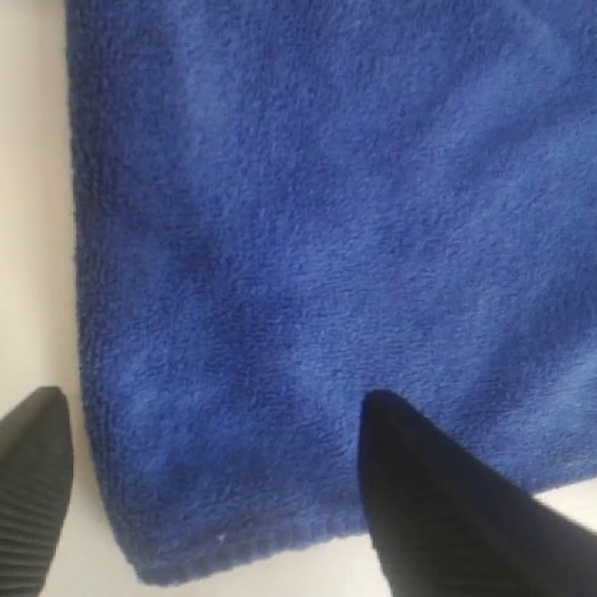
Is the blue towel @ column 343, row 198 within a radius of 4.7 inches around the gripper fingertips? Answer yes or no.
Yes.
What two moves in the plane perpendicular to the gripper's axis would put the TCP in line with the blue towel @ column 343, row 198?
1.1 inches right / 1.6 inches up.
